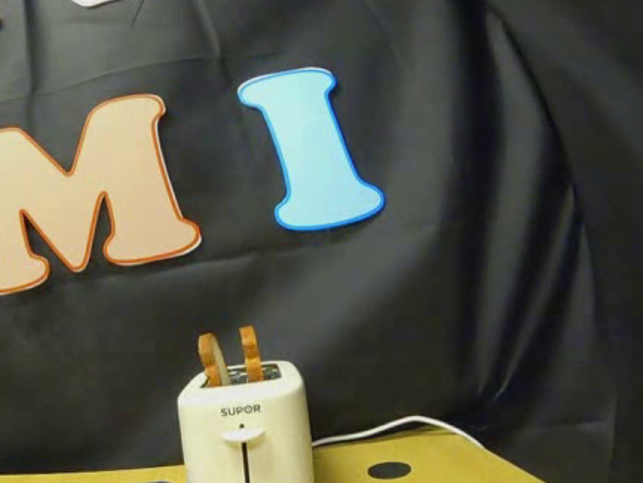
Of the pair the point at [423, 477] and the point at [505, 303], the one farther out is the point at [505, 303].
In this photo, of the point at [141, 220] and the point at [229, 409], the more distant one is the point at [141, 220].
The segment joining the point at [455, 352] and the point at [423, 477] has a length of 0.229 m.
In the real scene, the point at [229, 409] and the point at [31, 378] are separated by 0.460 m, point to point.
Measured in 3D, the distance from the point at [505, 303] to the point at [141, 220] is 0.582 m.
By my estimate, the point at [63, 24] is 0.813 m from the camera.
From the lens, the point at [455, 352] is about 0.685 m away.
